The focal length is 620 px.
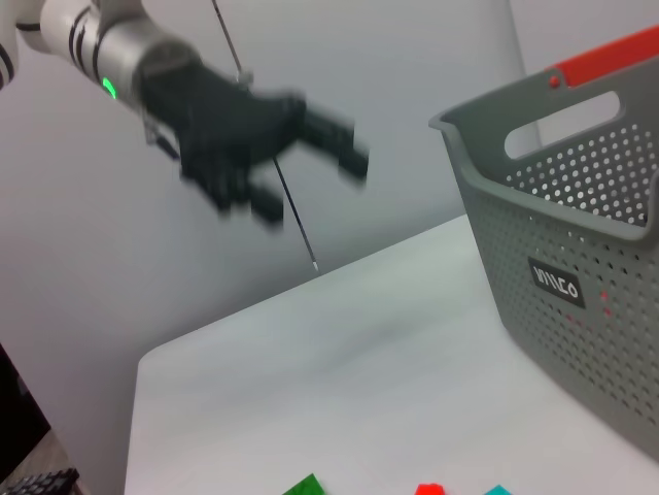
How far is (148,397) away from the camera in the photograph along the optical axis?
683 mm

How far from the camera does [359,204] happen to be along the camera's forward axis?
869 mm

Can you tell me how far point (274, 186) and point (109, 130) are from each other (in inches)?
8.39

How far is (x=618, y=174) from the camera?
1.868 feet

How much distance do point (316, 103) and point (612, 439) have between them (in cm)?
55.7

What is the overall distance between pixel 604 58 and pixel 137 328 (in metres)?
0.633

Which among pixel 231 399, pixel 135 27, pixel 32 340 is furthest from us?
pixel 32 340

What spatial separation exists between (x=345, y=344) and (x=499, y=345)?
0.163 m

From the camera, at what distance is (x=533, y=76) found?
1.750ft

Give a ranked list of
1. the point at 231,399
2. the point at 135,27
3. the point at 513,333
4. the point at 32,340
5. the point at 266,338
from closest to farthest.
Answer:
the point at 135,27
the point at 513,333
the point at 231,399
the point at 266,338
the point at 32,340

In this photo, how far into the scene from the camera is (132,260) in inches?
31.70

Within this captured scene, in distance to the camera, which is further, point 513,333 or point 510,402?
point 513,333

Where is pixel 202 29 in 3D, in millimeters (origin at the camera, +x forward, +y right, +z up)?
(749, -160, 263)

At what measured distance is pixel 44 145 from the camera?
0.742m

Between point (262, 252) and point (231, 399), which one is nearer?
point (231, 399)

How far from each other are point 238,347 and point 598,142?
1.424 feet

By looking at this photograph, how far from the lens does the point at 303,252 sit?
2.841 ft

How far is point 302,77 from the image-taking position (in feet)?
2.619

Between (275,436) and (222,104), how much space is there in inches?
10.84

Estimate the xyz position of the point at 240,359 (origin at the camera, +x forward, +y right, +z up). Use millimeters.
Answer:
(689, -106, -121)

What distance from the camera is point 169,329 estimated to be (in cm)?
84.3

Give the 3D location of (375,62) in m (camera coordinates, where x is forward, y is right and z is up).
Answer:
(0.813, 0.051, 0.243)

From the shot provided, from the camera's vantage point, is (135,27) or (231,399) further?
(231,399)
